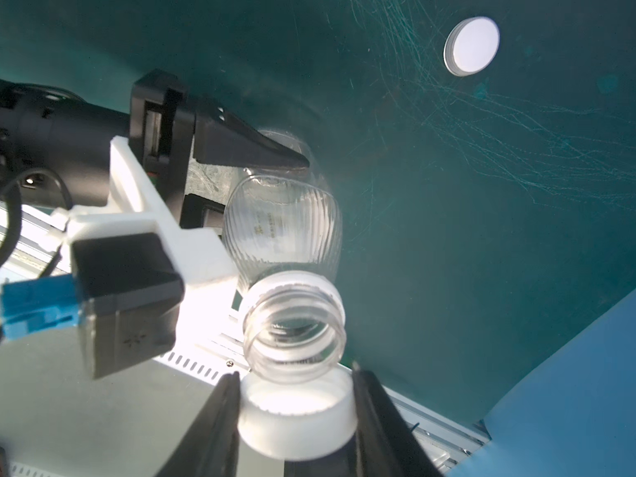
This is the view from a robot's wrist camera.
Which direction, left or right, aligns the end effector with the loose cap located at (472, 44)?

right

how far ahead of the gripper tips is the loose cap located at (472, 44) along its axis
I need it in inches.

8.6 inches

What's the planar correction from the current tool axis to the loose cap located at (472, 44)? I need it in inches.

5.9 inches to the right, 4.5 inches up

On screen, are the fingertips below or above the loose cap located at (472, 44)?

below

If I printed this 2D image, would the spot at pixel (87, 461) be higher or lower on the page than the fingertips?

lower

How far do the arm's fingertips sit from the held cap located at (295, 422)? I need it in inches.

0.7 inches

